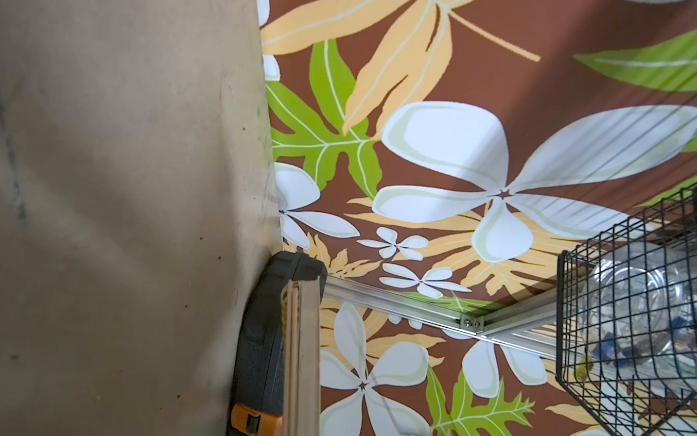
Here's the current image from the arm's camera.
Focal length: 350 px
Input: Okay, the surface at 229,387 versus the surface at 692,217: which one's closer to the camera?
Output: The surface at 692,217.
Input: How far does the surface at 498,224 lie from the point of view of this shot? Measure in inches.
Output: About 15.7 inches.
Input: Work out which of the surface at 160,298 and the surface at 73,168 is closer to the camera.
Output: The surface at 73,168.
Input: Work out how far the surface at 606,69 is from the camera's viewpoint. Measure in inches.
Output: About 9.3 inches.
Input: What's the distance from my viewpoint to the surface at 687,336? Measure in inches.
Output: About 8.4 inches.
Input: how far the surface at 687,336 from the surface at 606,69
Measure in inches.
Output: About 5.9 inches.
